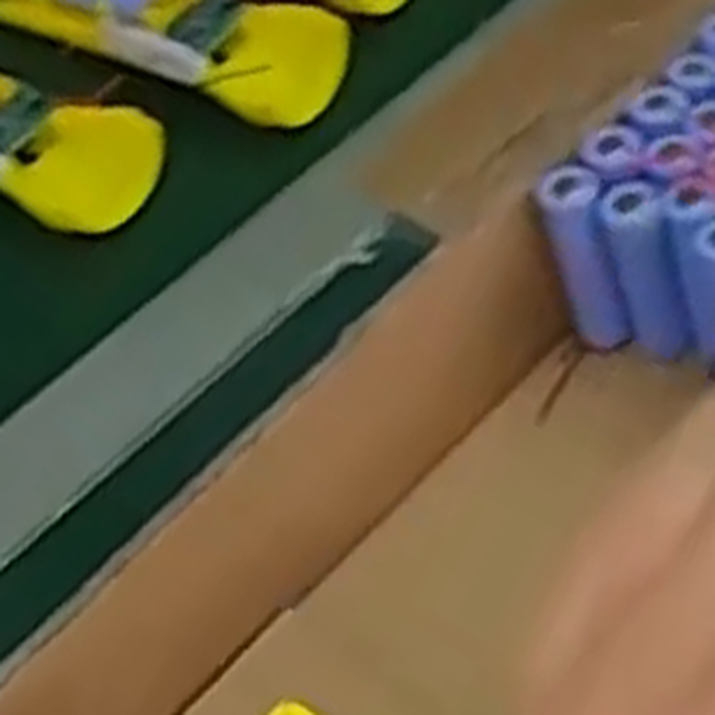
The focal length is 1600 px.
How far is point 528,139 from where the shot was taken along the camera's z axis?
58.1cm

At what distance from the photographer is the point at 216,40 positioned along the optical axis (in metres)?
0.60

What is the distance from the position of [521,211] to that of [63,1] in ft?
0.79

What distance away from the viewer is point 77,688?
0.40 metres

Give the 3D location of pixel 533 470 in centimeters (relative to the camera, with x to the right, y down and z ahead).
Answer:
(5.6, 3.6, 50.8)

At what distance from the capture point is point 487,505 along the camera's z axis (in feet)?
1.64

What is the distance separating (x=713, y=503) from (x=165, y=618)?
0.21 m

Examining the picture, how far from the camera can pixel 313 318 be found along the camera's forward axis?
54.8 cm

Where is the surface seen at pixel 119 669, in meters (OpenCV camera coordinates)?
(-0.058, 0.076, 0.404)

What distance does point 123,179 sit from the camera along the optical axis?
22.47 inches

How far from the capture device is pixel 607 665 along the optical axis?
22.8 cm

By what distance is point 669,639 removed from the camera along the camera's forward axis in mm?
224

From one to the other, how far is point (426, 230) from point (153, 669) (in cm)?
20.9

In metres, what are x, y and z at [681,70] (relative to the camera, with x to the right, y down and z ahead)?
(0.102, -0.091, 0.496)

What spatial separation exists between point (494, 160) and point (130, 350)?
0.476 ft

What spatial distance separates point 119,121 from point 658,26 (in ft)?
0.69

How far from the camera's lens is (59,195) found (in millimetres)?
566
